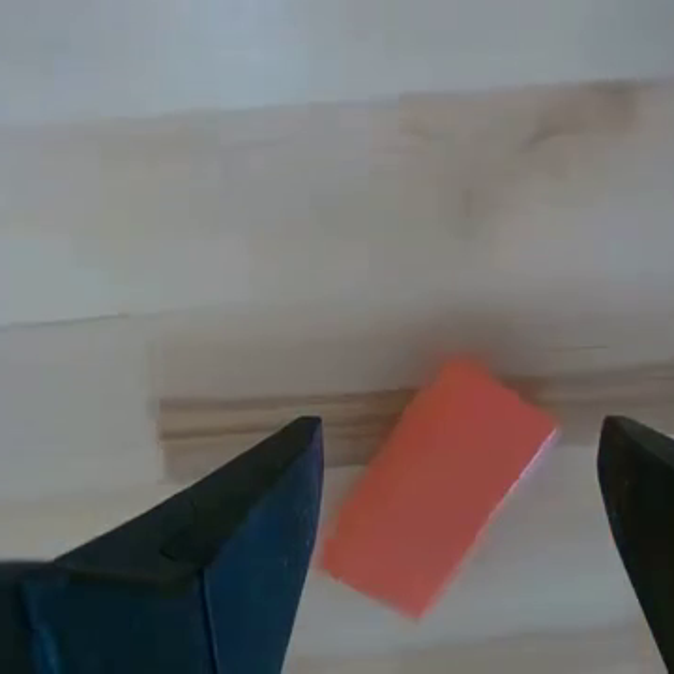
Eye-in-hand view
TCP vertical move in camera frame for the red block seen at (439, 485) ... down
axial distance tip to the red block seen at (439, 485) ... 25mm
sideways move to the red block seen at (439, 485) ... left 3mm
